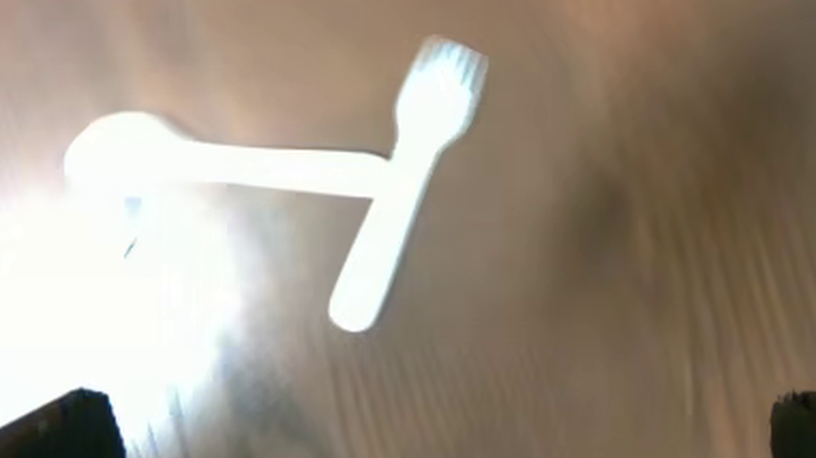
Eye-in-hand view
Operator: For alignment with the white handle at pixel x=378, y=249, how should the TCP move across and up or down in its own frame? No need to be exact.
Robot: To center the white handle at pixel x=378, y=249 on the tool axis, the gripper moves 3 centimeters left and 12 centimeters down.
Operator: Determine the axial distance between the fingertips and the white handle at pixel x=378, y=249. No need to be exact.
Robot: Looks like 24 centimeters.
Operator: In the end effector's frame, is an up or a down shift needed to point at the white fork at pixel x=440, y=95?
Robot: For pointing at the white fork at pixel x=440, y=95, the required vertical shift in the gripper's own frame is down.
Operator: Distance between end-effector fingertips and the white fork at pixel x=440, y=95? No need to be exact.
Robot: About 28 centimeters from the white fork at pixel x=440, y=95.
